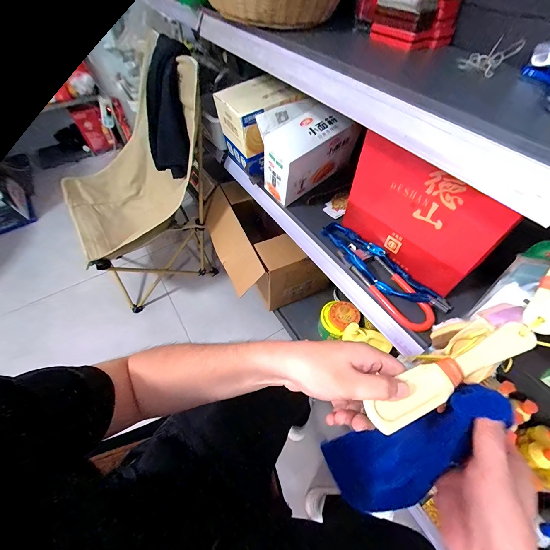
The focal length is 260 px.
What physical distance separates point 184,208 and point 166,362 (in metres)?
1.570

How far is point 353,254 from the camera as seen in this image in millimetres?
640

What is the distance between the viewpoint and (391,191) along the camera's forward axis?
0.560 meters

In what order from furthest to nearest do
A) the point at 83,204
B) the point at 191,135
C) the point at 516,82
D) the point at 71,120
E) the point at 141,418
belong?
1. the point at 71,120
2. the point at 83,204
3. the point at 191,135
4. the point at 516,82
5. the point at 141,418

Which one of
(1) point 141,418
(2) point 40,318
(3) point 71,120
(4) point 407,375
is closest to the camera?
(4) point 407,375

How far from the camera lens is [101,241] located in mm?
1060

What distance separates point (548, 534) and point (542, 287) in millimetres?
635

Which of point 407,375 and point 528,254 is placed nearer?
point 407,375

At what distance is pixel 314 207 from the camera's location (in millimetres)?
810

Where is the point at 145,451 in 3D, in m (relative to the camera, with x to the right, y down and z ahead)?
(-0.185, 0.254, 0.379)

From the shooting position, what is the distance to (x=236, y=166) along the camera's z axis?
89.4 centimetres

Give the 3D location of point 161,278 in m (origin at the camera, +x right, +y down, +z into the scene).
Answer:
(-0.535, 0.015, 1.242)

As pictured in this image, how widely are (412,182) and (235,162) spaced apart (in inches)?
23.02

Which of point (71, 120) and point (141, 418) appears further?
point (71, 120)

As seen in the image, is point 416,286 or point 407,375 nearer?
point 407,375

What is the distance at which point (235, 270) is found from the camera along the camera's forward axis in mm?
1372

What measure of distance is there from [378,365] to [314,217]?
62.1 centimetres

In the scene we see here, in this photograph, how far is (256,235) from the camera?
123.2 centimetres

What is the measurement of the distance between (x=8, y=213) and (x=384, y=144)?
1888 millimetres

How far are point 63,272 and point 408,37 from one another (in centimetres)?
152.7

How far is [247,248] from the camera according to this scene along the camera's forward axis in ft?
4.186

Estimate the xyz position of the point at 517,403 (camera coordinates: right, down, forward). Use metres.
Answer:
(0.632, 0.335, 0.688)

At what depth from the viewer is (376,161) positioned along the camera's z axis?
21.61 inches
